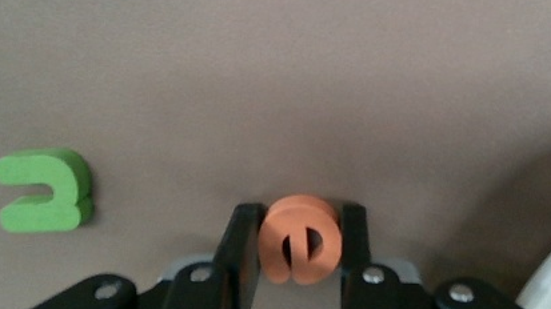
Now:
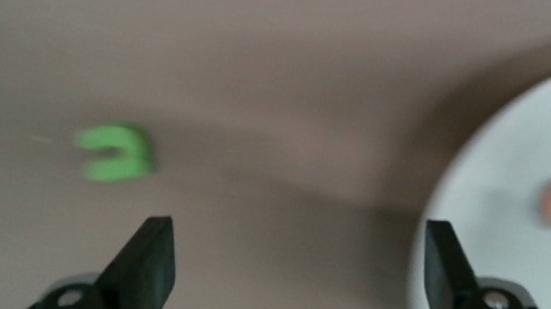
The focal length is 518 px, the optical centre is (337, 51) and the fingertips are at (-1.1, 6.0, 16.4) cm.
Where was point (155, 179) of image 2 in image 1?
[88, 235]
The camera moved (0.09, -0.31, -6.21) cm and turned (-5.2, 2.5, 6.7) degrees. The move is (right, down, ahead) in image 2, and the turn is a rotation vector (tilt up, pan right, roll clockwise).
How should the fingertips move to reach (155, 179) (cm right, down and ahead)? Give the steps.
Match in image 1: (88, 235)
Lens distortion: small
Corrected for the turn = (88, 235) rotated by (5.2, -2.5, -6.7) degrees = (88, 215)
Shift in x = 88 − 155 = -67 px
Pixels from centre = 88 − 337 = -249 px
Depth = (focal length × move right − pixels from centre × move ahead) ÷ shift = (518 × 0.09 − (-249) × (-6.21)) ÷ (-67) = (46.62 − 1546.29) ÷ (-67) = -1499.67 ÷ (-67) = 22.4 cm
Right of the camera = (x − centre x) × depth ÷ focal length = (155 − 337) × 22.4 ÷ 518 = -7.9 cm
Down from the camera = (y − centre y) × depth ÷ focal length = (179 − 51) × 22.4 ÷ 518 = 5.5 cm
Offset = (right, down, depth) − fingertips = (-7.9, 5.5, 22.4) − (-1.1, 6.0, 16.4) = (-6.8, -0.5, 6.0) cm
Is that point where the fingertips would close? no
